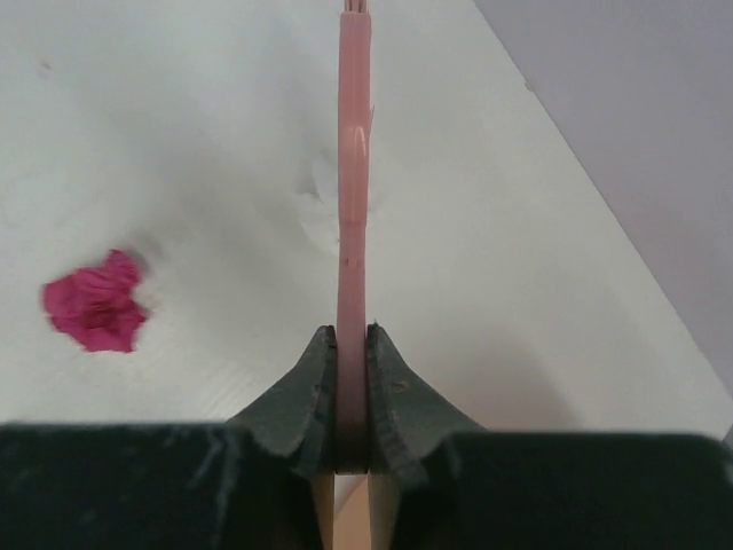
Checking: how far is point column 424, row 187 from my camera right now? In metres, please. Use a full sentence.
The estimated depth of point column 424, row 187 from the camera is 0.379 m.
How far is point column 250, row 64 away from point column 450, row 306? In metres, please. Use a full sentence.
The straight-line distance between point column 250, row 64 and point column 450, row 306 is 0.227 m.
Looking at this photo, what's the depth of point column 259, row 42? In metres, please. Use a full sentence.
Seen from the camera, point column 259, row 42 lies at a depth of 0.333 m.
Tell me the distance between point column 259, row 42 and point column 450, row 83. In metres, please. Use a full sentence.
The distance separating point column 259, row 42 and point column 450, row 83 is roughly 0.148 m.
Which would the camera see as farther away: point column 22, row 461 or point column 450, row 306? Use a full sentence.
In this photo, of point column 22, row 461 and point column 450, row 306, the more distant one is point column 450, row 306.
How far does point column 424, row 187 sit from point column 142, row 87? In metres, please. Use a full sentence.
Measured in 3D, the distance from point column 142, row 87 to point column 424, row 187 is 0.205 m.
Point column 250, row 64 or point column 450, row 83, farther from camera? Use a full sentence.
Comparing point column 450, row 83 and point column 250, row 64, the more distant object is point column 450, row 83.
Does point column 142, row 87 lie beyond 0.1 m of the camera?
Yep.
